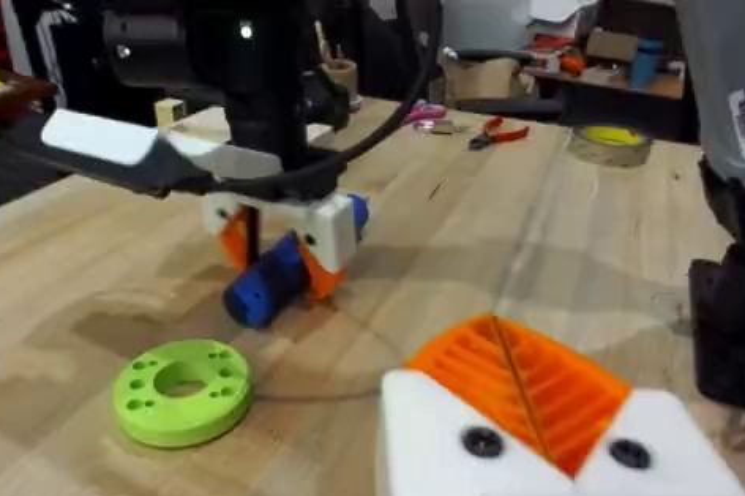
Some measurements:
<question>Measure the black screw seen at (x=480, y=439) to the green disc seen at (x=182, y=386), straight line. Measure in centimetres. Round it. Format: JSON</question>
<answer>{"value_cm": 32}</answer>
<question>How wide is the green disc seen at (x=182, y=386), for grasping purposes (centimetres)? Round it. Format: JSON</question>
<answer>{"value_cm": 8}</answer>
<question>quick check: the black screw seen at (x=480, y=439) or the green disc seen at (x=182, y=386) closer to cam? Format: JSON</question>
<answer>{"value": "black screw"}</answer>
